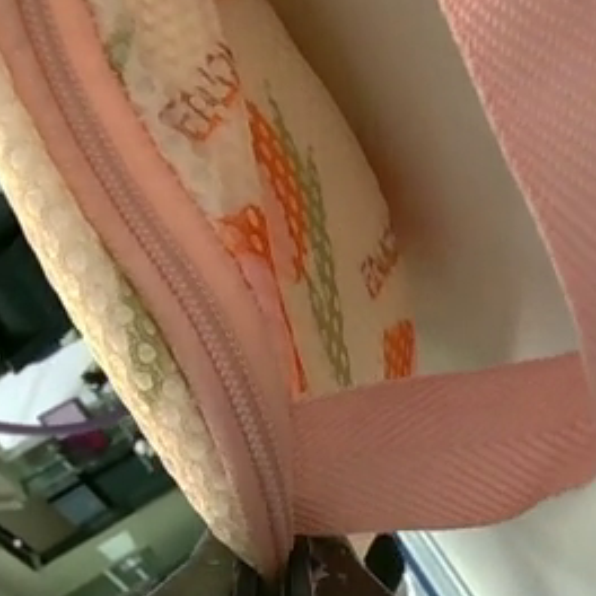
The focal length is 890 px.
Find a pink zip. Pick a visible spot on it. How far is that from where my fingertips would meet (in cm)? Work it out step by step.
Where the fingertips would meet: at (279, 504), depth ≈ 14.9 cm
Pink zip: at (159, 238), depth ≈ 10.1 cm
Forward = object depth − fingertip depth = 10.1 − 14.9 = -4.8 cm
Right of the fingertips ≈ -1.2 cm
Down from the fingertips ≈ -3.7 cm
Total distance = √(forward² + right² + down²) = √((-4.8)² + (-1.2)² + (-3.7)²) = 6.2 cm
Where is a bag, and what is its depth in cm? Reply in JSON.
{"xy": [190, 183], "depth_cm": 11.2}
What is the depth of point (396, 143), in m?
0.16
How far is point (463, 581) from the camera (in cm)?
36.5
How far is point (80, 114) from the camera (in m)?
0.10
